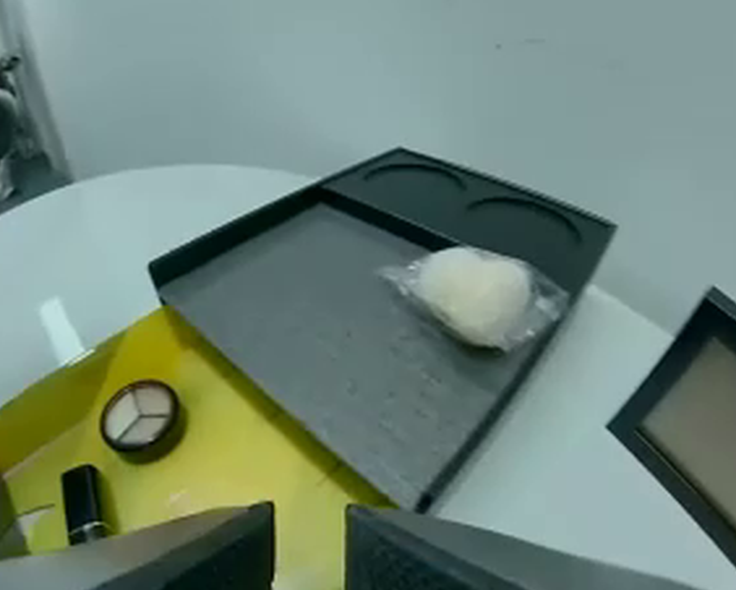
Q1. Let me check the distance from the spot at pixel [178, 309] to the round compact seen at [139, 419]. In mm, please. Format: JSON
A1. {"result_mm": 68}

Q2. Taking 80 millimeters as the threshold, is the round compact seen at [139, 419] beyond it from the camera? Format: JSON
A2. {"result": true}

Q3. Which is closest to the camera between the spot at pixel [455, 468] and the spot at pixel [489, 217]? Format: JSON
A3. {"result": "spot at pixel [455, 468]"}

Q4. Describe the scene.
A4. A dark tray holding a whitish item in clear plastic wrap sits on a white table, partly over a yellow surface. A round compact with three sections and a small black tube lie on the yellow surface. The gripper's dark jaws show at the bottom, and part of a dark-framed object is at the right.

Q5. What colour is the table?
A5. White

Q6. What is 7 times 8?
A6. 7 times 8 is 56.

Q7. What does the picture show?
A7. A gripper's view of a tray with a plastic-wrapped item and some cosmetics on a table.

